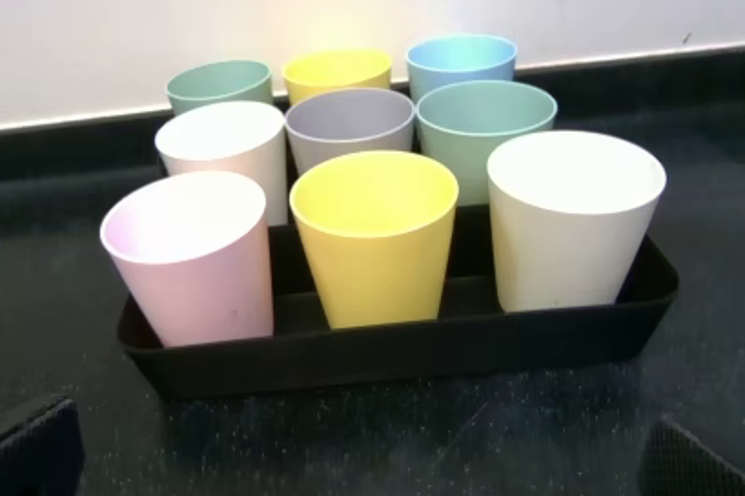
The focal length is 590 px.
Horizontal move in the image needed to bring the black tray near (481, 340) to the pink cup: left.
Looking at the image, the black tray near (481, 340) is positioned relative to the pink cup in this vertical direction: down.
